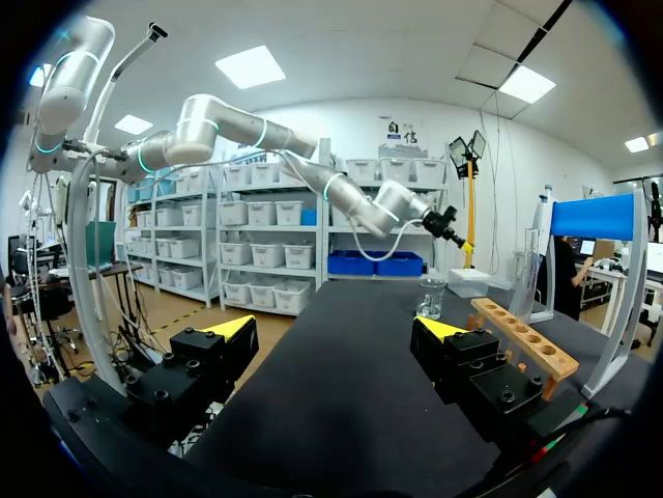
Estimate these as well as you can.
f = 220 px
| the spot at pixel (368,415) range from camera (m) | 0.2 |
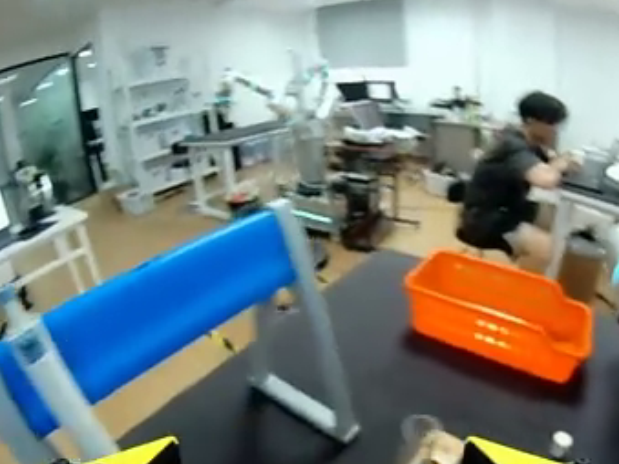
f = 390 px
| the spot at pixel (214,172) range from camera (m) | 5.0 |
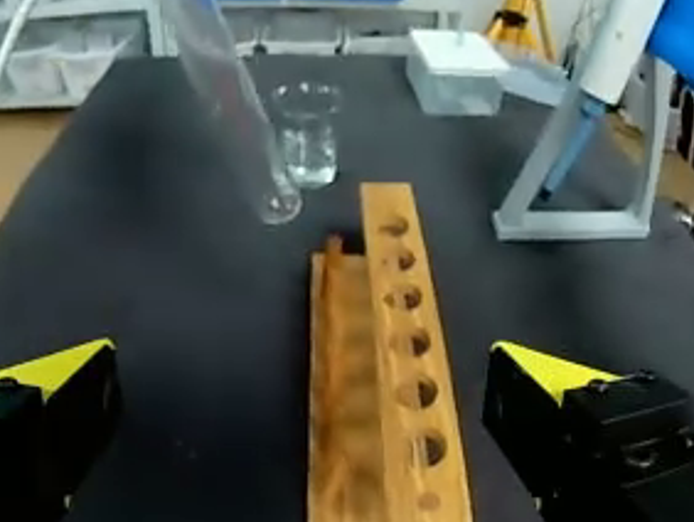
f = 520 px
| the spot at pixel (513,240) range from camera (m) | 0.5 |
